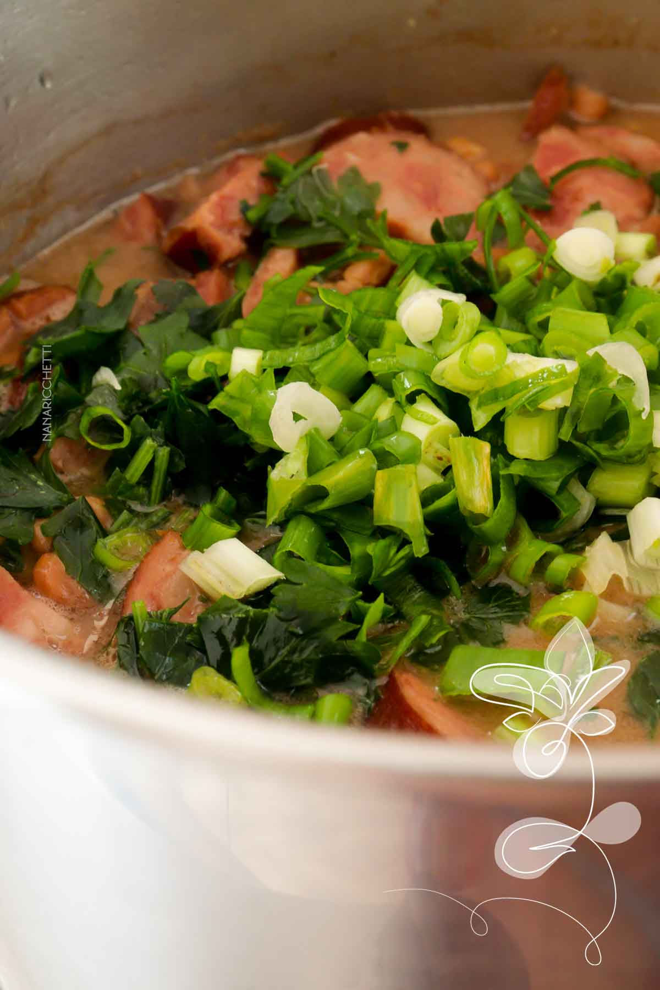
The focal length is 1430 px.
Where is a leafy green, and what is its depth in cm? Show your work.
Pixel: (314, 205)
Opposite edges: (246, 210), (375, 203)
Size in pixels = sqrt((375 - 246)^2 + (210 - 203)^2) = 129 px
Physical size ≈ 3.3 cm
Depth = focal length * physical size / size in pixels = 1430 * 3.3 / 129 = 36.6 cm
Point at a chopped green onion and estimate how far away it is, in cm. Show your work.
Pixel: (482, 658)
Opposite edges: (443, 674), (542, 650)
Size in pixels = sqrt((542 - 443)^2 + (674 - 650)^2) = 102 px
Physical size ≈ 1.9 cm
Depth = focal length * physical size / size in pixels = 1430 * 1.9 / 102 = 26.6 cm
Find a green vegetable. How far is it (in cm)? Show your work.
Pixel: (80, 548)
Opposite edges: (64, 509), (101, 601)
Size in pixels = sqrt((101 - 64)^2 + (601 - 509)^2) = 99 px
Physical size ≈ 2.0 cm
Depth = focal length * physical size / size in pixels = 1430 * 2.0 / 99 = 28.9 cm
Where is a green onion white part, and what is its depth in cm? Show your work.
Pixel: (230, 569)
Opposite edges: (179, 564), (283, 575)
Size in pixels = sqrt((283 - 179)^2 + (575 - 564)^2) = 105 px
Physical size ≈ 2.0 cm
Depth = focal length * physical size / size in pixels = 1430 * 2.0 / 105 = 27.2 cm
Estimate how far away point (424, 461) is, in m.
0.28
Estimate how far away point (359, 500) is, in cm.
27.9
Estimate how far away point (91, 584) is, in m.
0.29
